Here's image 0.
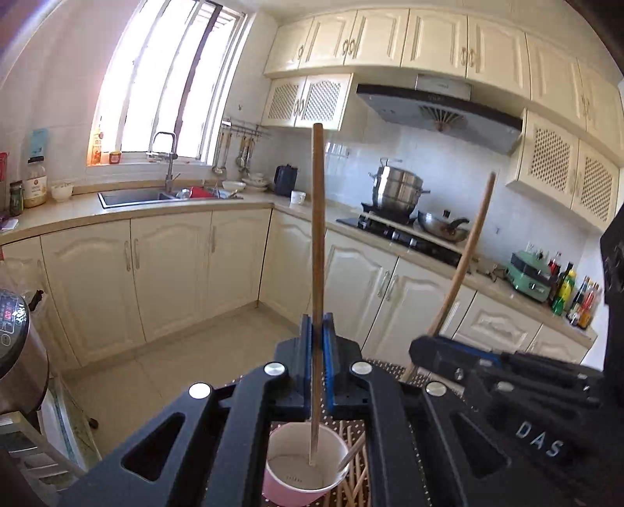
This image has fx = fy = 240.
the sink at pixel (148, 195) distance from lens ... 105.2 centimetres
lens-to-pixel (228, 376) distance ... 105.0 centimetres
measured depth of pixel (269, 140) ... 186.1 centimetres
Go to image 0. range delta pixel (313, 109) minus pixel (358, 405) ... 137.5 centimetres
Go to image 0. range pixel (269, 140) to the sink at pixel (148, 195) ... 117.7 centimetres
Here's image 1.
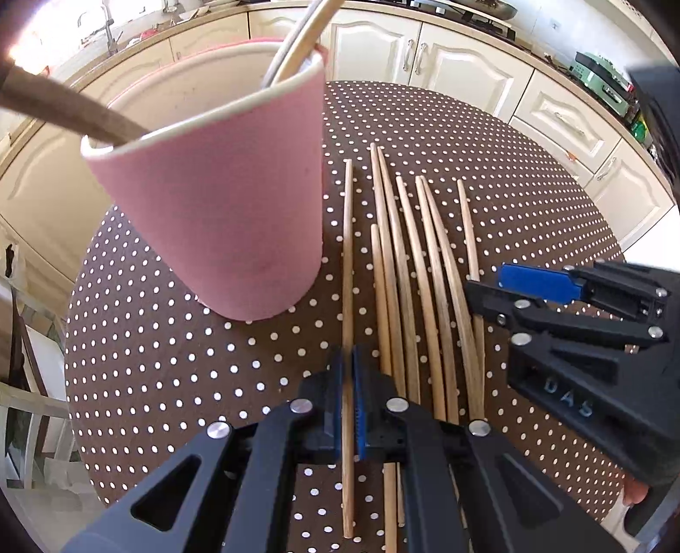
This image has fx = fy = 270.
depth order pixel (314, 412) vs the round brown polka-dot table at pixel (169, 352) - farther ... the round brown polka-dot table at pixel (169, 352)
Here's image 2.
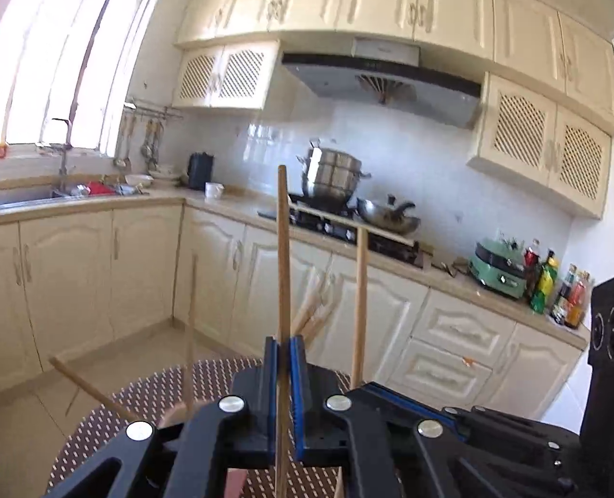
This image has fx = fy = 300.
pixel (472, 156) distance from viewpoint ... 117.9 centimetres
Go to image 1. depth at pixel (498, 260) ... 16.4 centimetres
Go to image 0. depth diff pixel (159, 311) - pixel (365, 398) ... 93.0 centimetres
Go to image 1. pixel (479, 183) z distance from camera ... 19.8 centimetres
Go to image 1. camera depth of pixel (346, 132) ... 21.2 centimetres
